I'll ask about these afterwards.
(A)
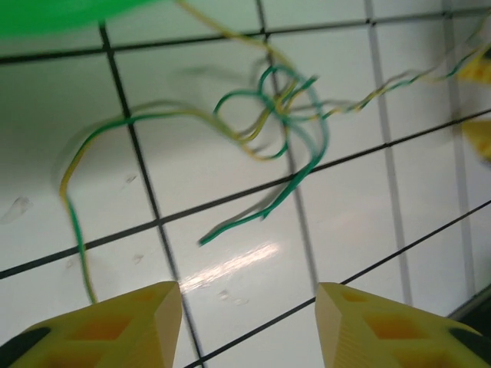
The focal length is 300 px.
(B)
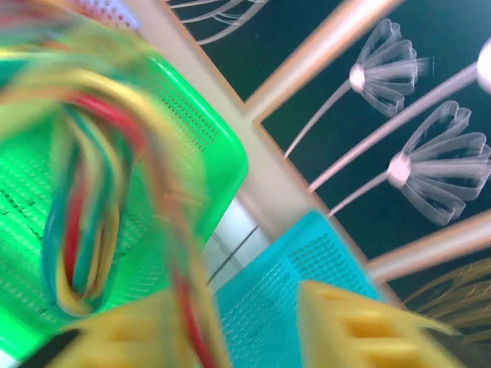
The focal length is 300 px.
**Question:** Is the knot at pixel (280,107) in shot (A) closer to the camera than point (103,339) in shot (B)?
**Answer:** no

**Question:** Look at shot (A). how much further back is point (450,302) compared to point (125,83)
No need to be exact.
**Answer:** 6 inches

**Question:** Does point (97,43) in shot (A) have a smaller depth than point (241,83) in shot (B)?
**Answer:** yes

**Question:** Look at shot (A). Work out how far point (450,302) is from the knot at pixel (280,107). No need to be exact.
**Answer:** 11 inches

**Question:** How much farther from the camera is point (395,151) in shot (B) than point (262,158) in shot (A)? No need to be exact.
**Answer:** 9 inches

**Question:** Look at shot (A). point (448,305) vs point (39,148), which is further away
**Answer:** point (448,305)

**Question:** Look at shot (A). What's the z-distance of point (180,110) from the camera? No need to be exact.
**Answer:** 7 inches

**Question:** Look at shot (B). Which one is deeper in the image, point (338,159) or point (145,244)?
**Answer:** point (338,159)

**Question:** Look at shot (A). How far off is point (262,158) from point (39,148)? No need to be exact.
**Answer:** 5 inches

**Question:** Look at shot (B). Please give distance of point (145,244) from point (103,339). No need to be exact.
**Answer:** 13 inches

